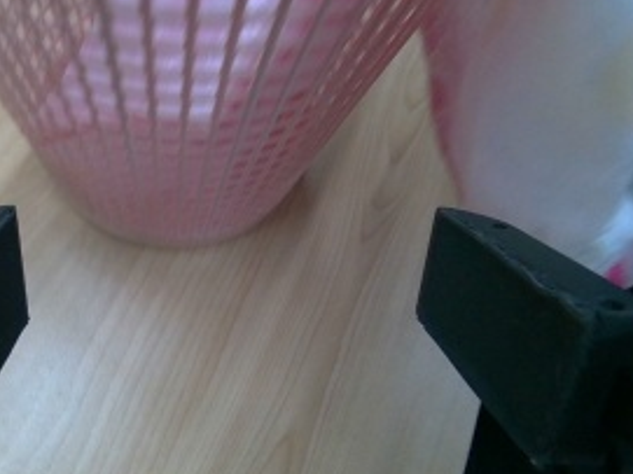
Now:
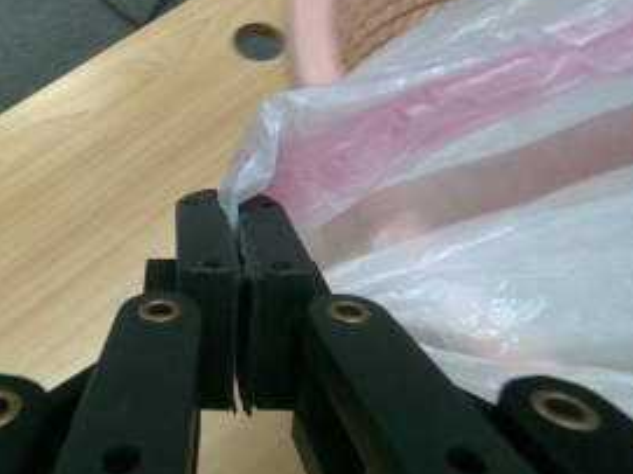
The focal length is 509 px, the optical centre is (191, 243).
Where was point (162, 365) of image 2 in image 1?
on the gripper
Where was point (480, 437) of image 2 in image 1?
on the gripper
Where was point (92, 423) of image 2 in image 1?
on the gripper
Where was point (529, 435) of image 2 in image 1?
on the gripper
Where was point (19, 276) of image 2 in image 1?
out of view
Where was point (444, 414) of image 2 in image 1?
on the gripper
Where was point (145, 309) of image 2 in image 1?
on the gripper
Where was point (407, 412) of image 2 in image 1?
on the gripper
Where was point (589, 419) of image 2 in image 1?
on the gripper
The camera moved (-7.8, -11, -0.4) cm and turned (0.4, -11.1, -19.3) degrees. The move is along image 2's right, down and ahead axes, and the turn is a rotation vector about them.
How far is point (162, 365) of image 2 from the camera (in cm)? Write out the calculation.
Match in image 1: it moves with the camera, so can't triangulate
Depth by eye ≈ 6.5 cm
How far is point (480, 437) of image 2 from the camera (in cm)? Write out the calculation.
Match in image 1: it moves with the camera, so can't triangulate
Depth by eye ≈ 5.3 cm
